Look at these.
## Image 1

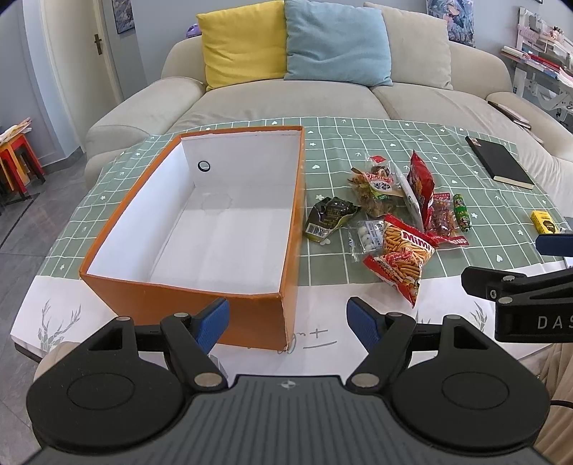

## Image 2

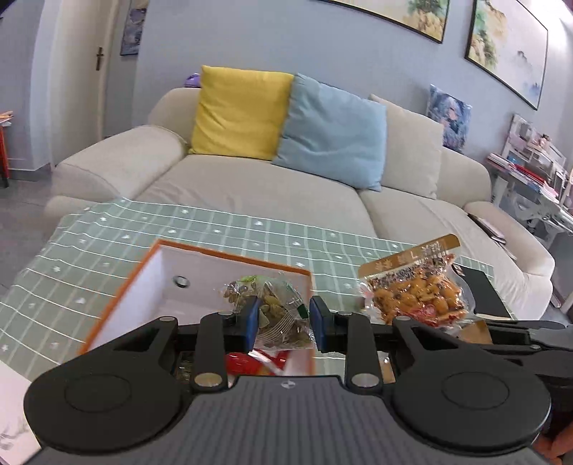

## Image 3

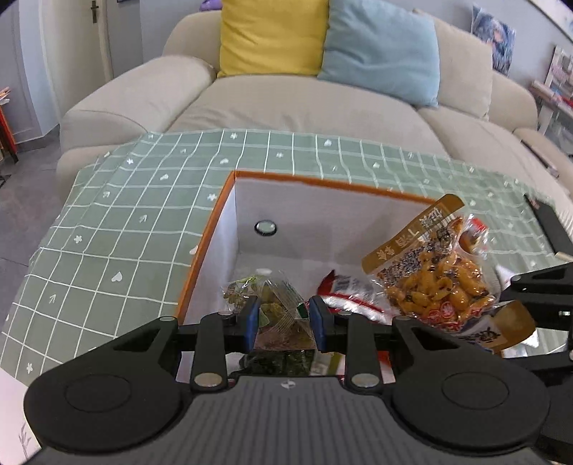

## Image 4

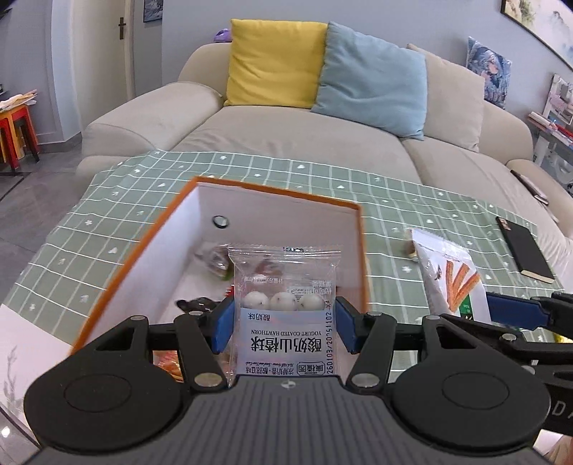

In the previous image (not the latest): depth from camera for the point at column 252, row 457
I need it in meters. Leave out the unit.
0.038

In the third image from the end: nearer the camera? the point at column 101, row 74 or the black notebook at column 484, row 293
black notebook at column 484, row 293

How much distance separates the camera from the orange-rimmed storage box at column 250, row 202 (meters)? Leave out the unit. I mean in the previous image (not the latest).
0.255

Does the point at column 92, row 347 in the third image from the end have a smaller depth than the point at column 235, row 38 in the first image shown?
Yes.

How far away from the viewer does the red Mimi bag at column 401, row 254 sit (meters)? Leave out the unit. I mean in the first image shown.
0.286

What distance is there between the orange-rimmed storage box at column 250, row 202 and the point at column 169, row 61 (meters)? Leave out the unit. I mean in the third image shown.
0.858

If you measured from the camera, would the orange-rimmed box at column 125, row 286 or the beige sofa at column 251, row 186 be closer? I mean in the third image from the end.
orange-rimmed box

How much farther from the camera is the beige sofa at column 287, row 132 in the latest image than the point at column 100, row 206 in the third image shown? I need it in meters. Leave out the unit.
0.408

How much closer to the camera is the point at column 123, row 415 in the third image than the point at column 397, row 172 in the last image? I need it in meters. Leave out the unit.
0.632

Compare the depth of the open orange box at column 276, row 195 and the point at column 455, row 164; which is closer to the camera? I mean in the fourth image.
open orange box at column 276, row 195

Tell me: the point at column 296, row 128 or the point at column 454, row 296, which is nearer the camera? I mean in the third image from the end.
point at column 454, row 296

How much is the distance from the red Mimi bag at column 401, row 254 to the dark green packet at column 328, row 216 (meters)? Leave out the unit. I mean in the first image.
0.131

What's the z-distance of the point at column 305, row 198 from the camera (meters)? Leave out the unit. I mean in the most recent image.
0.323

